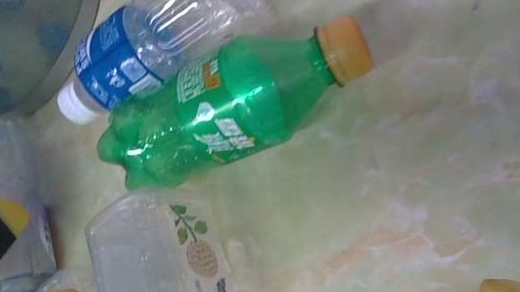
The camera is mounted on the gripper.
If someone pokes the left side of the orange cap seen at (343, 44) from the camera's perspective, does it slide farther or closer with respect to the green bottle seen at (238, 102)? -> farther
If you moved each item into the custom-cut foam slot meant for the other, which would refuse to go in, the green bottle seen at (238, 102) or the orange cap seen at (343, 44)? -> the green bottle
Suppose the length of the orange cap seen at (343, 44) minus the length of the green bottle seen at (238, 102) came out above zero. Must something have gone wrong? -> yes
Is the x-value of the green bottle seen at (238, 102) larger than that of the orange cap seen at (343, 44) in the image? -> no
